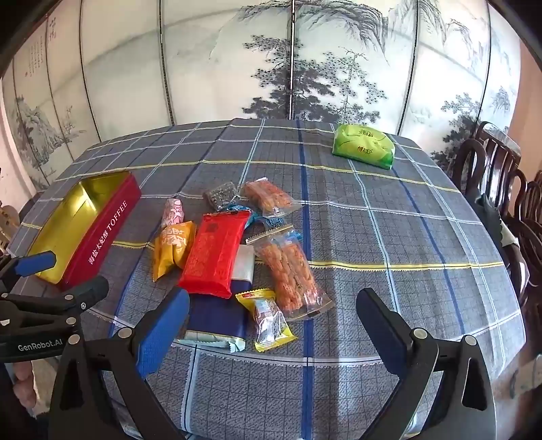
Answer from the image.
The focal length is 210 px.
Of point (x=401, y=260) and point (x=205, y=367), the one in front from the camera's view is point (x=205, y=367).
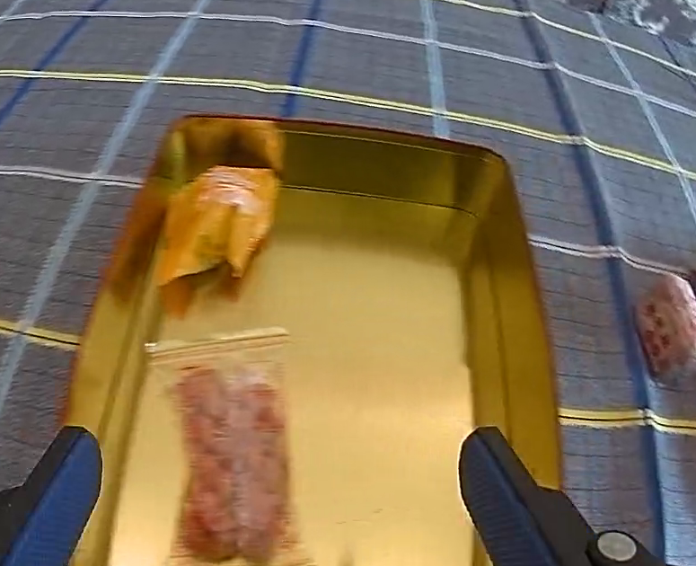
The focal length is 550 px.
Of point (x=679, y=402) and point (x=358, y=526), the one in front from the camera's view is point (x=358, y=526).
